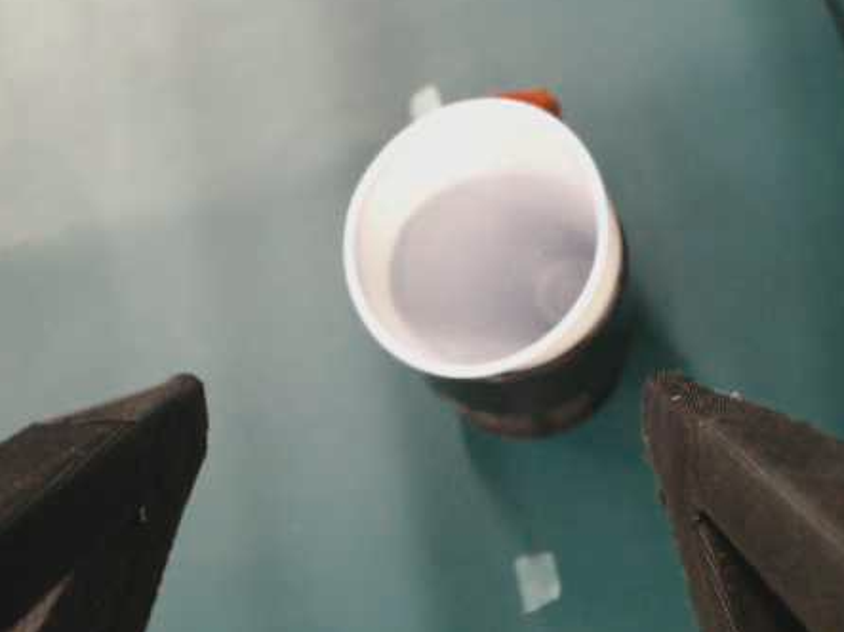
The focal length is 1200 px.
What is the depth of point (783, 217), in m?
0.409
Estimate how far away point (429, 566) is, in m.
0.388
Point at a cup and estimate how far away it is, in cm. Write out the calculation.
Location: (484, 252)
Opposite edges: (425, 115), (555, 430)
Apparent span = √((555 − 425)² + (430 − 115)²) = 341 px
True span ≈ 10.4 cm
Depth = focal length × true span ÷ apparent span = 1200 × 10.4 ÷ 341 = 36.6 cm
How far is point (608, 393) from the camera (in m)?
0.387
